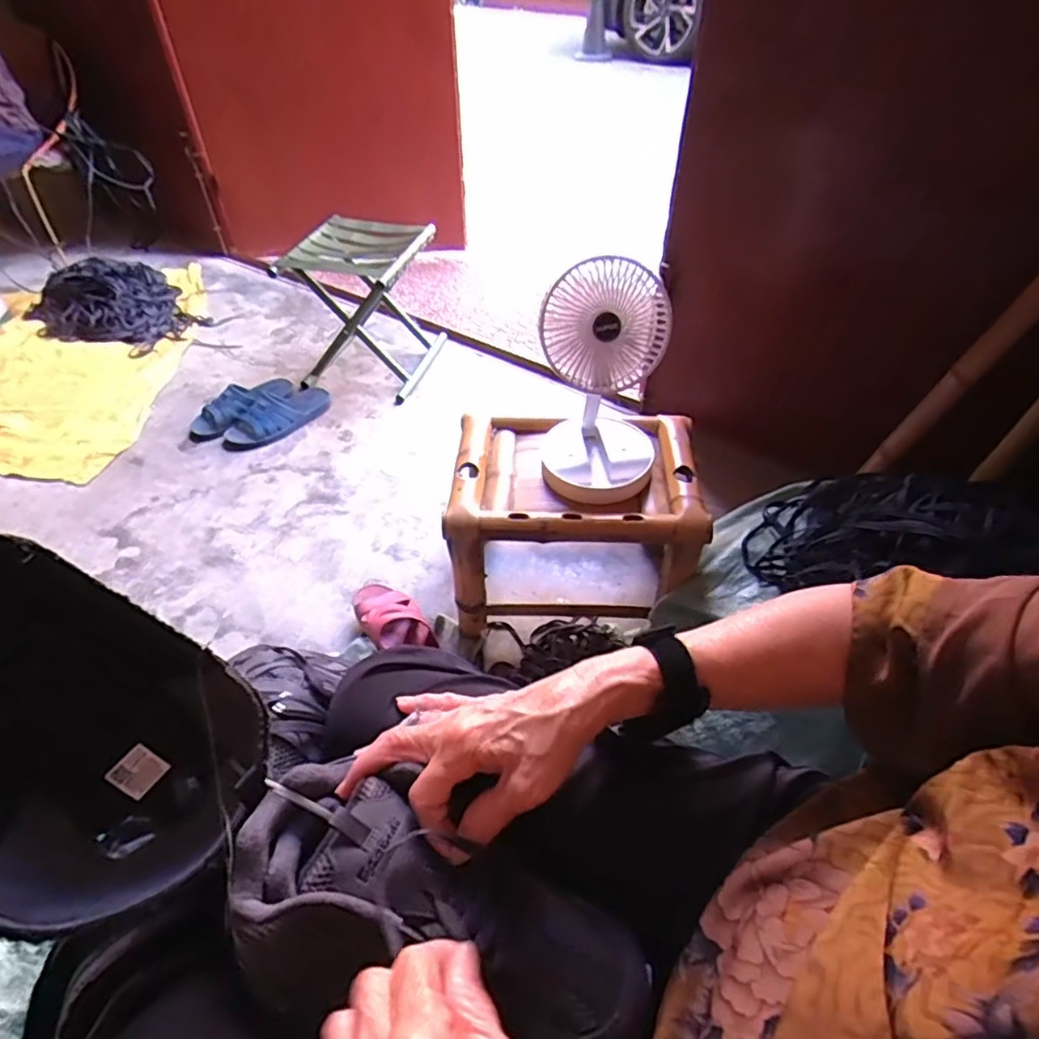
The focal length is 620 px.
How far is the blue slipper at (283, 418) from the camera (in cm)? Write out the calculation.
Edge pixels: (223, 442), (330, 395)
Real size across the line of sight ≈ 26.4 cm
Size in pixels = √((330 − 223)² + (442 − 395)²) = 117 px
Distance = focal length × real size / size in pixels = 620 × 26.4 / 117 = 139.9 cm
